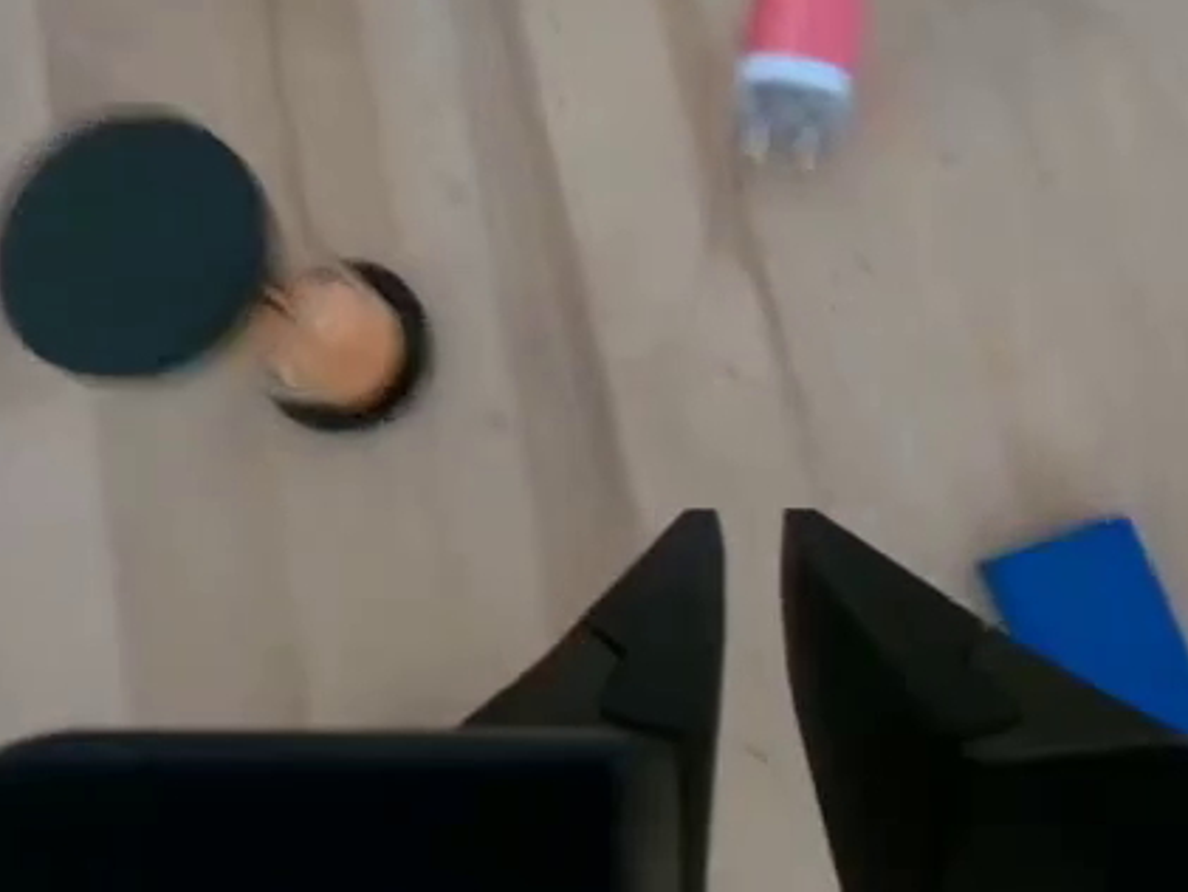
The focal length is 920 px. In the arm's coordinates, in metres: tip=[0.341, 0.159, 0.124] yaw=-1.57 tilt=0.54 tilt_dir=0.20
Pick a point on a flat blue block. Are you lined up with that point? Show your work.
Flat blue block: pixel (1101, 616)
Where the gripper would land: (763, 542)
Offset right in the picture: about 0.075 m
Offset up in the picture: about -0.017 m
Picture right, in the arm's axes = (cos(yaw), sin(yaw)) = (cos(-1.57), sin(-1.57)) = (0.001, -1.000)
Picture up, in the arm's axes = (-sin(yaw), cos(yaw)) = (1.000, 0.001)
Move = offset right * picture right + offset up * picture up = 0.075 * (0.001, -1.000) + (-0.017) * (1.000, 0.001) = (-0.017, -0.075) m
New position = tip + move = (0.341, 0.159) + (-0.017, -0.075) = (0.324, 0.084) m
Length of the move = sqrt((-0.017)^2 + (-0.075)^2) = 0.077 m
Lined up (within 0.02 m)? 0.077 >= 0.02, so no
